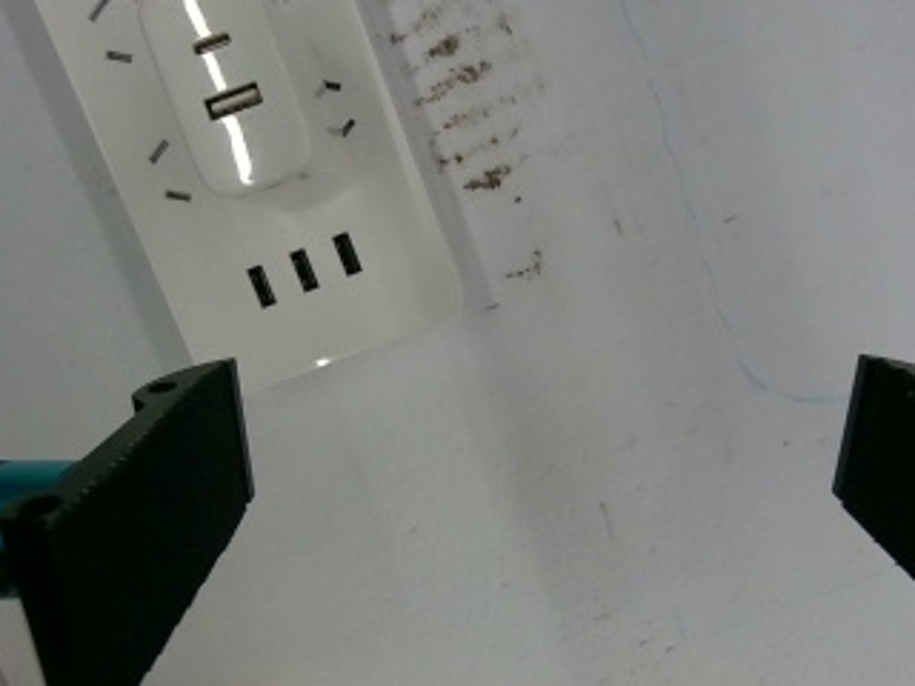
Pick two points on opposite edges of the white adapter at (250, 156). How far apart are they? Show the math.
Physical span ≈ 8.5 cm
Edges: (127, 203), (395, 103)
Apparent span = √((395 − 127)² + (203 − 103)²) = 286 px
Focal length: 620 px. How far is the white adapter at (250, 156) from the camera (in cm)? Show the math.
Distance from the camera = focal length × physical span / apparent span = 620 × 8.5 / 286 = 18.4 cm
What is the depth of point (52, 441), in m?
0.223
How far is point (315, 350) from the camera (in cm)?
19.1
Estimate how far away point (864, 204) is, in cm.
21.4
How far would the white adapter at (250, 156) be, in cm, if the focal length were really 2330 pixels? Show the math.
Distance from the camera = focal length × physical span / apparent span = 2330 × 8.5 / 286 = 69.2 cm
